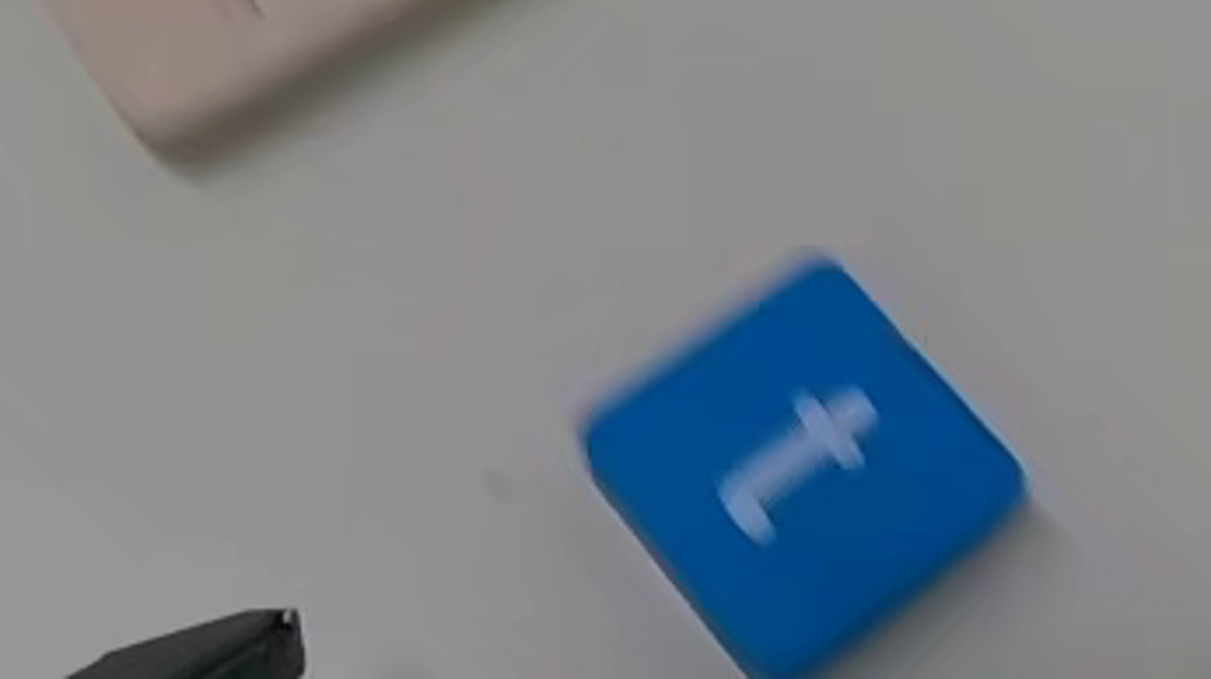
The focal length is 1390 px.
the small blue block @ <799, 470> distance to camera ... 13 cm
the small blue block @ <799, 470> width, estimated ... 3 cm
